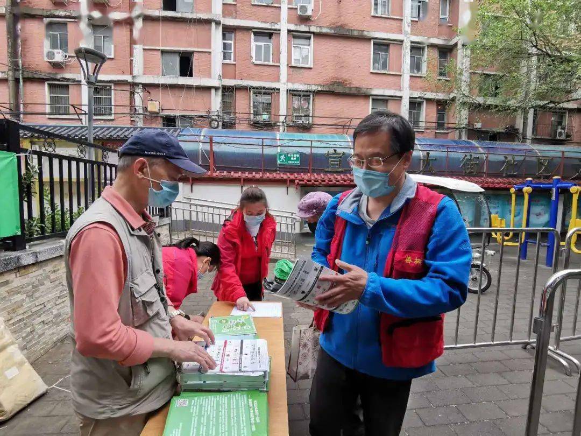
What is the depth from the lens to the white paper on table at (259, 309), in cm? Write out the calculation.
Edges: (232, 309), (282, 310)
Actual span across the view ≈ 37.4 cm
Apparent span = √((282 - 232)² + (310 - 309)²) = 50 px
Focal length ≈ 350 px
Distance = focal length × actual span / apparent span = 350 × 37.4 / 50 = 261.8 cm
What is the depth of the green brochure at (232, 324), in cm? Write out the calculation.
Edges: (208, 327), (254, 325)
Actual span across the view ≈ 29.1 cm
Apparent span = √((254 - 208)² + (327 - 325)²) = 46 px
Distance = focal length × actual span / apparent span = 350 × 29.1 / 46 = 221.4 cm
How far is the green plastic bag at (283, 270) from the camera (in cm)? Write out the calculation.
Edges: (287, 259), (278, 279)
Actual span across the view ≈ 8.8 cm
Apparent span = √((287 - 278)² + (279 - 259)²) = 22 px
Distance = focal length × actual span / apparent span = 350 × 8.8 / 22 = 140.0 cm
